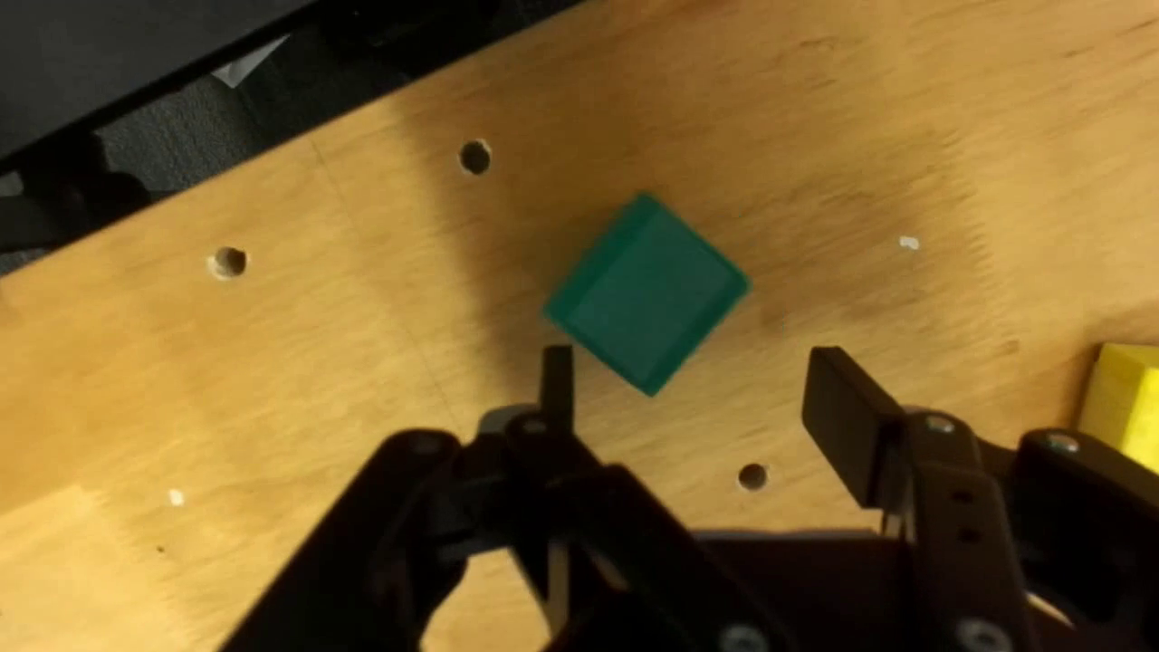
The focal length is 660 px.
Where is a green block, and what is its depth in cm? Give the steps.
Position in the image: (651, 294)
Endpoints: (595, 356), (698, 233)
Span in pixels = sqrt((698 - 595)**2 + (356 - 233)**2) = 160 px
Real span ~ 4.3 cm
Depth = focal length * real span / span in pixels = 660 * 4.3 / 160 = 17.7 cm
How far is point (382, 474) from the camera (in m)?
0.11
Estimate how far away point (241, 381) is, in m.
0.21
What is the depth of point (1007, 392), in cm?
21.0
